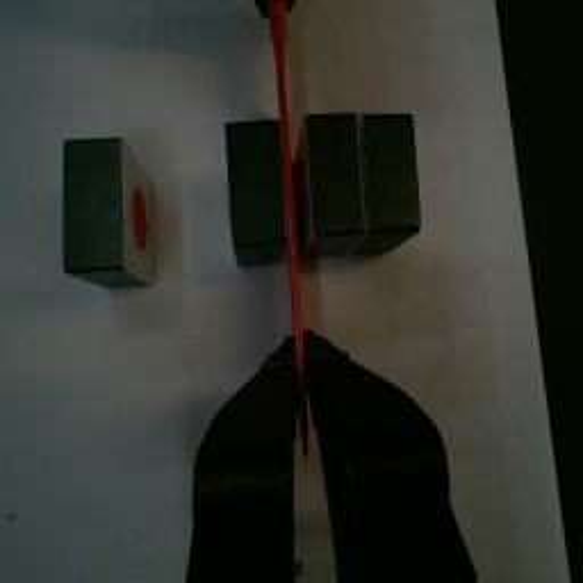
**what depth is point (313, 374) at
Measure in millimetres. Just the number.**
110

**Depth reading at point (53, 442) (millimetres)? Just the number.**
137

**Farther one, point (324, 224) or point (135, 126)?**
point (135, 126)

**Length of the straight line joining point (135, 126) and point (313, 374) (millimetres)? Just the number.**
108

